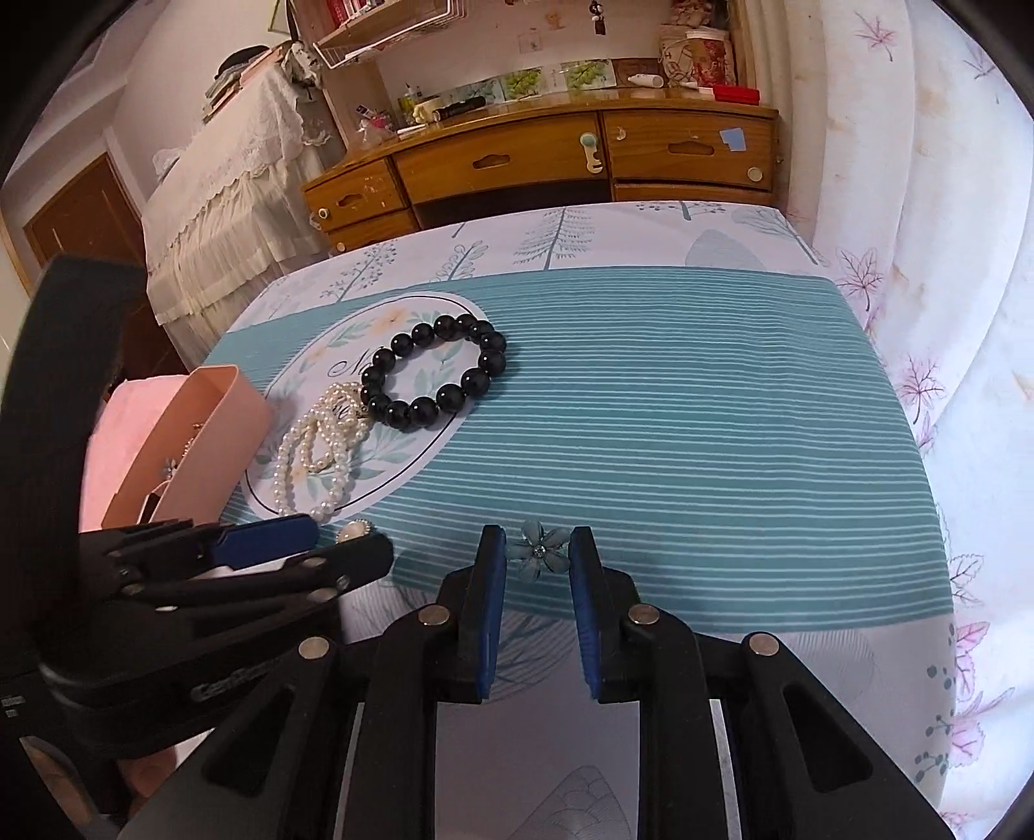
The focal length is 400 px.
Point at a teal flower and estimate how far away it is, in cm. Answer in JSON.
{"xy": [540, 549], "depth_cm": 15.0}
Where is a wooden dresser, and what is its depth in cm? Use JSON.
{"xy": [554, 150], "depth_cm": 64.3}
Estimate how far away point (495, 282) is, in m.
0.278
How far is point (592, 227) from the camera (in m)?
0.306
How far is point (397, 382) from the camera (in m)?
0.233
